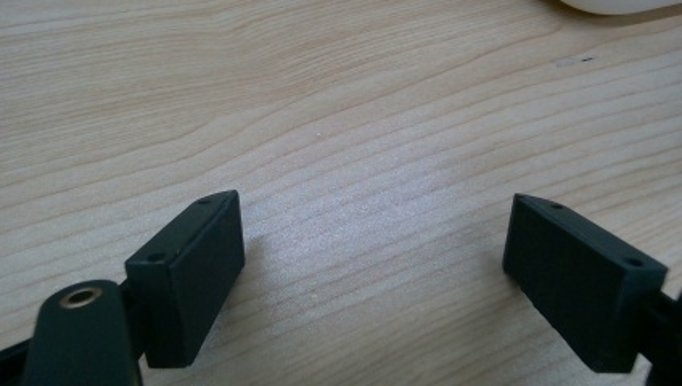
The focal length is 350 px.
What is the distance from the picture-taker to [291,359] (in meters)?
0.098

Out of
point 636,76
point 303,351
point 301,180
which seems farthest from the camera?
point 636,76

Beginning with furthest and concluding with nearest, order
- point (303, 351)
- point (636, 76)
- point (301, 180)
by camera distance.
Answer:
point (636, 76), point (301, 180), point (303, 351)

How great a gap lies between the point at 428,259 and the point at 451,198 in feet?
0.078

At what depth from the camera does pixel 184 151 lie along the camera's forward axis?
0.128 metres

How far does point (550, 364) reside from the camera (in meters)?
0.098

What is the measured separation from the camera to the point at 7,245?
4.39 inches

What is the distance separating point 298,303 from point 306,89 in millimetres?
84

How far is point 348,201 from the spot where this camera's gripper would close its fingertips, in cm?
1.1

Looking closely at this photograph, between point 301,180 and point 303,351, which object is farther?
point 301,180

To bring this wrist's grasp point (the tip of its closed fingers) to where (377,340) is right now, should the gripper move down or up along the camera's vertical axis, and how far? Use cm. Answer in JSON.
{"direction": "down", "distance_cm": 3.5}

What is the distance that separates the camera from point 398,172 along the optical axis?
0.125m

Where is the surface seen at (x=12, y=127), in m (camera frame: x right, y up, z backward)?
(-0.125, 0.025, -0.131)

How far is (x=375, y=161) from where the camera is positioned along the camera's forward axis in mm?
127

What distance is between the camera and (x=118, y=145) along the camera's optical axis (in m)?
0.129

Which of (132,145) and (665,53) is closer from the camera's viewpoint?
(132,145)

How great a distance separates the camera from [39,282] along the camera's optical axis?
106mm

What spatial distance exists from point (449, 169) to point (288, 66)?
3.11 inches

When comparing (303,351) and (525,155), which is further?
(525,155)

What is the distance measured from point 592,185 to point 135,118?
171 mm

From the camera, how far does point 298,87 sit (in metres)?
0.142

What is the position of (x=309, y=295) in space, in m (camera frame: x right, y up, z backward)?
(-0.010, -0.031, -0.106)

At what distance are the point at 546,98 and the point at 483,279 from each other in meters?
0.082

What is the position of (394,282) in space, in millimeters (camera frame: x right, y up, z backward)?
(17, -28, -108)

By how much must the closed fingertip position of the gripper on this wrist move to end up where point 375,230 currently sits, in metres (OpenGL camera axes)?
(0.002, -0.005, -0.002)

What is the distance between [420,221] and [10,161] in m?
0.148

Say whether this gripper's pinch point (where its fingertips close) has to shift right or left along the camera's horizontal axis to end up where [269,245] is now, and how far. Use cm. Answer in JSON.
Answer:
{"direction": "left", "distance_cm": 3.3}
